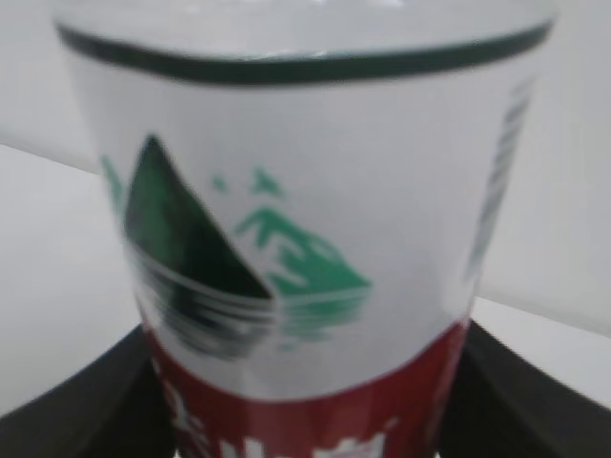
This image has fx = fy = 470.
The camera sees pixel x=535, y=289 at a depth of 0.404 m.
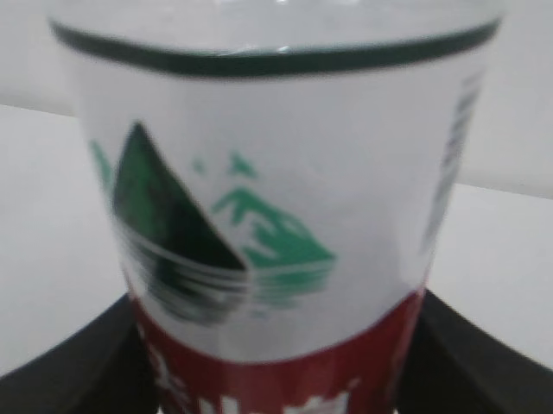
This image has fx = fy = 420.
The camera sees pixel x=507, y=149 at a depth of 0.342 m.
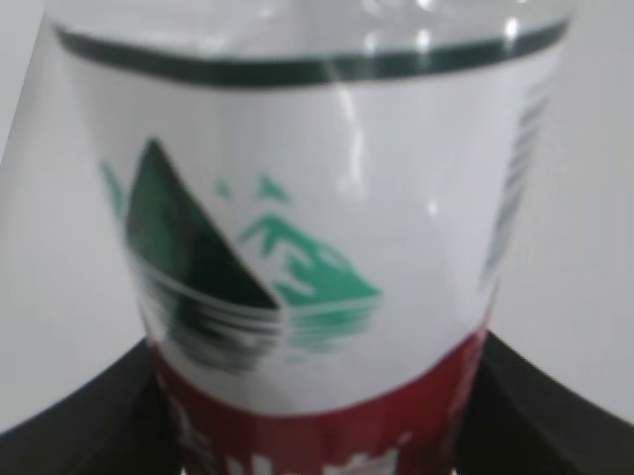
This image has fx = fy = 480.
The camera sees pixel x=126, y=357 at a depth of 0.089 m.
